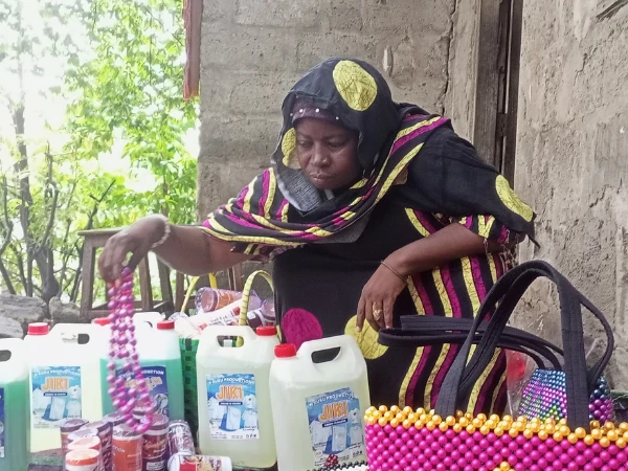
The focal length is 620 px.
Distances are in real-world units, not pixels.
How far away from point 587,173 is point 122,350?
1303mm

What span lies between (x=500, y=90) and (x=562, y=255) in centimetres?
132

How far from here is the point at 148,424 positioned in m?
1.14

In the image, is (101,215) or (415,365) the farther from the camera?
(101,215)

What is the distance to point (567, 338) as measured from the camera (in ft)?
2.68

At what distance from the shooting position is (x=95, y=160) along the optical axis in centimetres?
696

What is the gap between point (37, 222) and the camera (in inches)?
279

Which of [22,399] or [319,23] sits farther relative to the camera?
[319,23]

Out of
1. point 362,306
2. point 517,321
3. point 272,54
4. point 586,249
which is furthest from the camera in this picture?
point 272,54

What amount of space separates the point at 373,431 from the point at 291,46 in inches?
103

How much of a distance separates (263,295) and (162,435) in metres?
1.88

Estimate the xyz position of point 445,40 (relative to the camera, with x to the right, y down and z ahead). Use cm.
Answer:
(68, -101, 326)

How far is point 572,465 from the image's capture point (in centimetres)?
72

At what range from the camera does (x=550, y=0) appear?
2.04 metres

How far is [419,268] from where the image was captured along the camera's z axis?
1455mm

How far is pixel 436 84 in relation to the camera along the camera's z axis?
326cm

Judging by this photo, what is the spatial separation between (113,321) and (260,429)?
37 centimetres

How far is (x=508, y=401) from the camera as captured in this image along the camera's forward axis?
1466 millimetres

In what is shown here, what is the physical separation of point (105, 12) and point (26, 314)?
3.56 metres

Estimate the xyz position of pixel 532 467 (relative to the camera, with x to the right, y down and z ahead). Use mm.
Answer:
(255, 271, 739)

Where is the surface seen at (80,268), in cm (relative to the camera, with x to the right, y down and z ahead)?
(-262, 37, 689)

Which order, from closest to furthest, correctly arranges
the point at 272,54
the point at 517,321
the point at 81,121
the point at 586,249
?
the point at 586,249 < the point at 517,321 < the point at 272,54 < the point at 81,121
